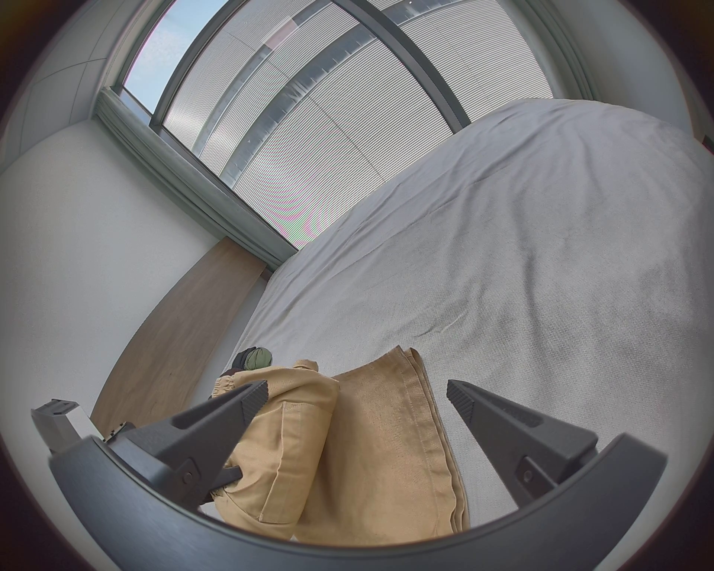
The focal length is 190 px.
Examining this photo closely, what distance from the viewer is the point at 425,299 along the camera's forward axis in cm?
29.4

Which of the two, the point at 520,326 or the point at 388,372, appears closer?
the point at 520,326

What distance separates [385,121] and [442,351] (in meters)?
1.22

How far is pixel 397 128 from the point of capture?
91.3 centimetres

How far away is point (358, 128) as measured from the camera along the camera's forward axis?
3.028 feet

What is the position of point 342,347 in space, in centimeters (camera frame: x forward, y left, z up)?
(36.2, 2.7, -11.8)

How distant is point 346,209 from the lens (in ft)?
4.06

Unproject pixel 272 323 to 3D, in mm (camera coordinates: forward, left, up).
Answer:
(714, 327, -150)

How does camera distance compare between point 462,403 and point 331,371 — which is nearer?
point 462,403

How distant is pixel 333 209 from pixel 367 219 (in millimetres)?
592

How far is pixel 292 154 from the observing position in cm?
102.4

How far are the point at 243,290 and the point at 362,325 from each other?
1122mm

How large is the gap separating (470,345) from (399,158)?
118.0cm

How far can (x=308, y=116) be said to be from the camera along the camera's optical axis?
884 millimetres

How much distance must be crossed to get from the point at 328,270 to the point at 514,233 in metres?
0.53

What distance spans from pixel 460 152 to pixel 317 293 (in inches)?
28.13

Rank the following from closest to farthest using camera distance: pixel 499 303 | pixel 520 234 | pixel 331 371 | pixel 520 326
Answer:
1. pixel 520 326
2. pixel 499 303
3. pixel 520 234
4. pixel 331 371

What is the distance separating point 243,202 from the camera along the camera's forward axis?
47.67 inches

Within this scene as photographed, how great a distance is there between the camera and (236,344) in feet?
3.20

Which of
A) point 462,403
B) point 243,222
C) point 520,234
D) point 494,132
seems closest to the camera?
point 462,403

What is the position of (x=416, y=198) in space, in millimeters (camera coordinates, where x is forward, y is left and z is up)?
(558, -188, 273)

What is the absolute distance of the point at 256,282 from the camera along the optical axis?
1.31 m

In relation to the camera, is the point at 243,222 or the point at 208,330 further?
the point at 243,222
